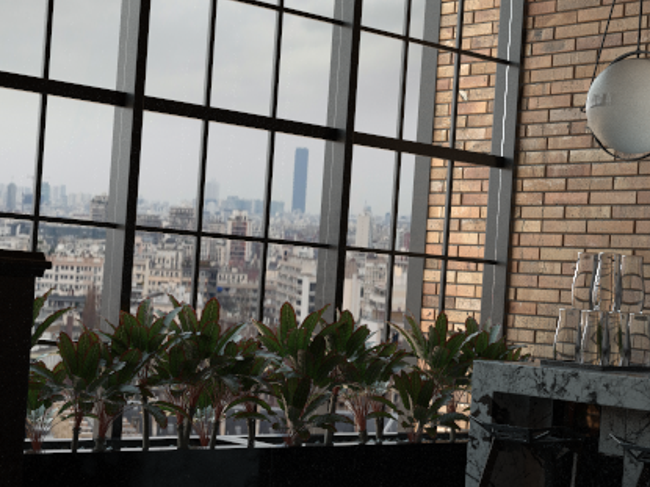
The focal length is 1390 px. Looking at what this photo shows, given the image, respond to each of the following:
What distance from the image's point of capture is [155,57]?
5992 millimetres

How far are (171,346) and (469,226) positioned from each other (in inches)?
94.9

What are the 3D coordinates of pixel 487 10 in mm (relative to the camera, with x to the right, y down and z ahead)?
(855, -1231, 7436)

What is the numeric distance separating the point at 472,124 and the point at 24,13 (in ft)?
8.88

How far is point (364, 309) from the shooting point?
686cm

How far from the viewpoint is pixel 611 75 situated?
4.96 m

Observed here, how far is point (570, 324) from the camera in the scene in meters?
5.08

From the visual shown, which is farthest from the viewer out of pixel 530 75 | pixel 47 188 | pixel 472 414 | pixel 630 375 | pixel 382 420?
pixel 530 75

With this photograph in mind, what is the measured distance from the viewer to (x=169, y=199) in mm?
6053

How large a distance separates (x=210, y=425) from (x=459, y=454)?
3.87 ft

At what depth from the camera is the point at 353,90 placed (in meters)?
6.67

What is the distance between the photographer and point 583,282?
511 cm

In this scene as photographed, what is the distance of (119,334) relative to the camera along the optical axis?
5.38 m

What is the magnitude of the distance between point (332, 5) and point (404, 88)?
23.8 inches

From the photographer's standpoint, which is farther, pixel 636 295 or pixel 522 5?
pixel 522 5

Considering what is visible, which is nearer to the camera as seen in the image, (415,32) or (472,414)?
(472,414)

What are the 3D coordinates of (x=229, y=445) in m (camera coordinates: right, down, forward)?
(-0.40, 0.85, 5.80)

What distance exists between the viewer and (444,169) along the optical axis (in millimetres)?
7230

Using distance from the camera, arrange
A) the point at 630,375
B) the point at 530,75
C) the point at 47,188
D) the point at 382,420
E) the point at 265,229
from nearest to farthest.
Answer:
the point at 630,375, the point at 47,188, the point at 265,229, the point at 382,420, the point at 530,75

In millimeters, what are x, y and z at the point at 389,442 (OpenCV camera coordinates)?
(286, 892, 6231)

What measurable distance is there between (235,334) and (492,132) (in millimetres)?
2394

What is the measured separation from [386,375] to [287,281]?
0.64 meters

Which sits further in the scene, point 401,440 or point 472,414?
point 401,440
